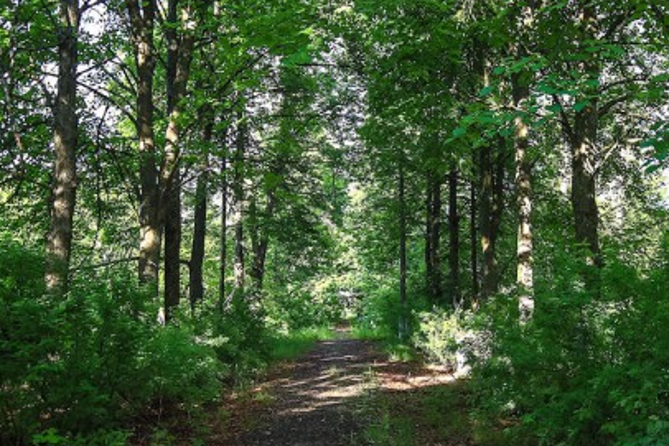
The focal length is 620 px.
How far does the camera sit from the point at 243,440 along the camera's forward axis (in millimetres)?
8857

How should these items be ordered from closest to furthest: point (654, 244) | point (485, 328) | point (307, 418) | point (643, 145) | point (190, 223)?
point (643, 145)
point (654, 244)
point (485, 328)
point (307, 418)
point (190, 223)

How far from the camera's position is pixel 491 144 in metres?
13.5

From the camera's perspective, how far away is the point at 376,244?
100 ft

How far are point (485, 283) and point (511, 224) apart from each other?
6647 millimetres

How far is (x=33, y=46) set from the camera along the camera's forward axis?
10106mm

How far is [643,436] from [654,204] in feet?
42.6

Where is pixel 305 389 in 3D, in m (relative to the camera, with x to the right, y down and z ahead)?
(-0.65, 3.79, 13.83)

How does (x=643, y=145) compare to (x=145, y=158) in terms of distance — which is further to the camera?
(x=145, y=158)

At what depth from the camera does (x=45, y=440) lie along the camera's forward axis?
667cm

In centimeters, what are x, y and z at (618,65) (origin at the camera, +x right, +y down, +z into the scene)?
(458, -254, 1007)

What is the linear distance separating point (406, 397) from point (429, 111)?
5.94 metres

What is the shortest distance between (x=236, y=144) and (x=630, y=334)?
47.3 feet

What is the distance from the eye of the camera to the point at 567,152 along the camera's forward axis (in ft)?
59.1

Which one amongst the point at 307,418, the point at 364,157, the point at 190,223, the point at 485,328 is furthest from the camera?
the point at 190,223

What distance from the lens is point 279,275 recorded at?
41.9m

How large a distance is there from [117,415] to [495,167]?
38.2ft

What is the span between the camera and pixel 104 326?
7.49 meters

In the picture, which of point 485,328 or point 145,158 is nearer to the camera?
point 485,328

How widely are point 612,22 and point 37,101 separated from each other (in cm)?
1015

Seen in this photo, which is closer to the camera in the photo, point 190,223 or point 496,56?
point 496,56

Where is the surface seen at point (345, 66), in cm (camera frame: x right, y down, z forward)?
(24, -350, 1410)

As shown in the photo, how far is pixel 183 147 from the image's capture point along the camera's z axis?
12598 millimetres
